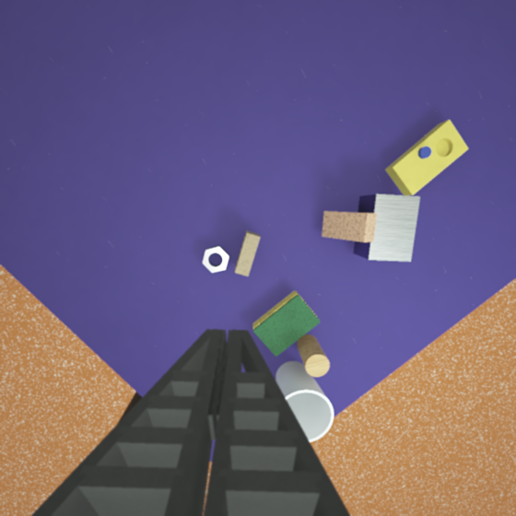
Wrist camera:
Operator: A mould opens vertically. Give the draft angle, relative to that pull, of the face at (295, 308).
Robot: around 90 degrees
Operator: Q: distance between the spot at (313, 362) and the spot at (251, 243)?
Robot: around 21.3 cm
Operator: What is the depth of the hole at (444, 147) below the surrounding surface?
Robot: around 1.0 cm
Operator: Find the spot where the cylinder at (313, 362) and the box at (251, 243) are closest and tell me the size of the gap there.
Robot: around 15.9 cm
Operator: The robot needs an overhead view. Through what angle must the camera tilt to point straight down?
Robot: around 10 degrees
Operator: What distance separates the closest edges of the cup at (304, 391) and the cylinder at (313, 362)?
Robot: around 0.9 cm
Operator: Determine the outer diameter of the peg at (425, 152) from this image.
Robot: around 1.8 cm
